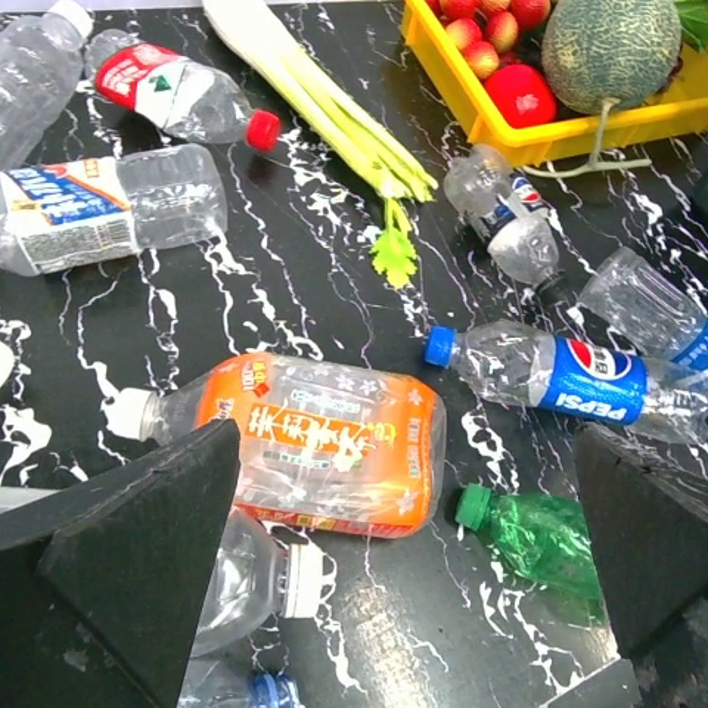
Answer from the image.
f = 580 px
Shifting the orange bottle @ x=341, y=441 which way, right or left in the camera view, would widen the horizontal gap between it and the blue-labelled bottle @ x=515, y=365?
left
If a gradient fades the image to black at its top edge, which of the green bottle @ x=537, y=531 or the blue-labelled bottle @ x=515, y=365 would be dimmed more?
the blue-labelled bottle
If the robot clears objects from right to left in the image, which does it pick first, the green bottle @ x=537, y=531 or the orange bottle @ x=341, y=441?
the green bottle
To bring the blue-labelled bottle @ x=515, y=365 within the gripper's grasp, should the gripper travel toward the camera image's right side?
yes
